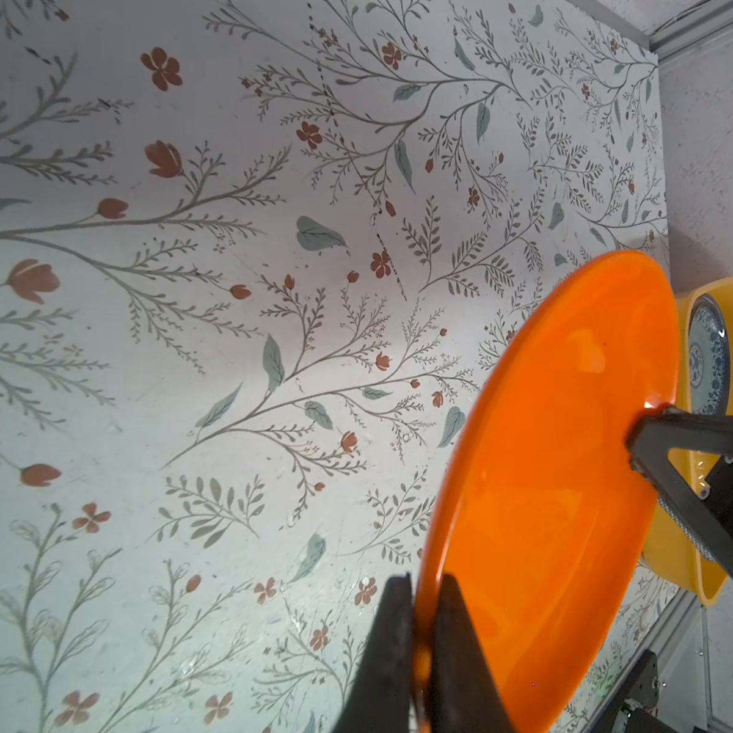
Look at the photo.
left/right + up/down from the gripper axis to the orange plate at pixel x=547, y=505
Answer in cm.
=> right: 4.7cm, down: 2.2cm
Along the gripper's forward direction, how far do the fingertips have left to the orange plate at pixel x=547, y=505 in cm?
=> 4.9cm
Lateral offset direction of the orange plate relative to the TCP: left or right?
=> right
